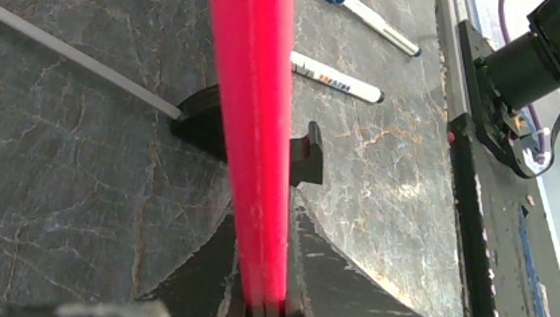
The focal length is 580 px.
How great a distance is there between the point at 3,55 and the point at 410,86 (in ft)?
1.060

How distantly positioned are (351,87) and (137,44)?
15.7cm

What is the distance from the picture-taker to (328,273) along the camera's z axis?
0.295 feet

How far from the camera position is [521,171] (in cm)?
52.1

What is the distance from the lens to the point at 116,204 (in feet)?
0.667

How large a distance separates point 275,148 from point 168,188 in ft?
0.544

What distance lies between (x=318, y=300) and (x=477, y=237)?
359mm

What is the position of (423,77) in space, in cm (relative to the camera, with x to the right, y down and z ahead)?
(12.1, -6.9, 48.7)

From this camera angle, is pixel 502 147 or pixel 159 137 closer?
pixel 159 137

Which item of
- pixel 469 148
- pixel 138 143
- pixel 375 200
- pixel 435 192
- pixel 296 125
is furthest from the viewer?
pixel 469 148

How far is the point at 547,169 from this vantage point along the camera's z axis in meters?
0.616

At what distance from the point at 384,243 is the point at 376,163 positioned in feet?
0.186

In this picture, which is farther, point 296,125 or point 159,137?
point 296,125

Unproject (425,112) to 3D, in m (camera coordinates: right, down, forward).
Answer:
(0.112, -0.036, 0.449)

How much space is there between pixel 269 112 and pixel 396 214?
0.294 m

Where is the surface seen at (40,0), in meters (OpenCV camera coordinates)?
(-0.092, -0.061, 0.220)

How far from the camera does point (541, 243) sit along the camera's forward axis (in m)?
0.490

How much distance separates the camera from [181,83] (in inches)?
10.16

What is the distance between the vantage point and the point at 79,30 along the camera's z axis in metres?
0.228

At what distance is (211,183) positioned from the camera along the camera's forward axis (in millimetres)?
243

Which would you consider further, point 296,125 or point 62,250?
point 296,125

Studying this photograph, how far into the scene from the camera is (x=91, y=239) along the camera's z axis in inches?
7.48

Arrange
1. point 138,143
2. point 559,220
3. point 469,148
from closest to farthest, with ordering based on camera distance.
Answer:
point 138,143
point 469,148
point 559,220
